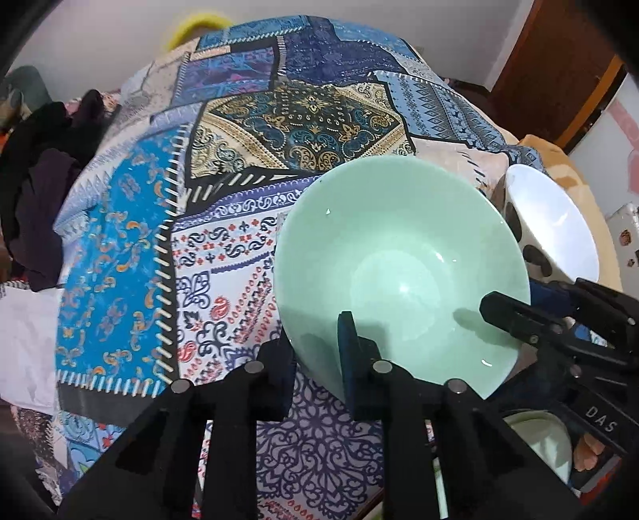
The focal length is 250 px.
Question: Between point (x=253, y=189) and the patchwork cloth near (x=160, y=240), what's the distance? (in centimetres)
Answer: ~8.8 centimetres

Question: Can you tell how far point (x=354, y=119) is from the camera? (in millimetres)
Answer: ~225 millimetres

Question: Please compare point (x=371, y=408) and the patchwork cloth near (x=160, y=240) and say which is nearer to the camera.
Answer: point (x=371, y=408)

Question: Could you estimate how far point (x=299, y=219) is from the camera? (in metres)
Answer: ~0.118 metres

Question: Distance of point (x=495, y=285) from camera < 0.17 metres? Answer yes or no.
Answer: yes

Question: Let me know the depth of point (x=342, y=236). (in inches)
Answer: ~5.6 inches

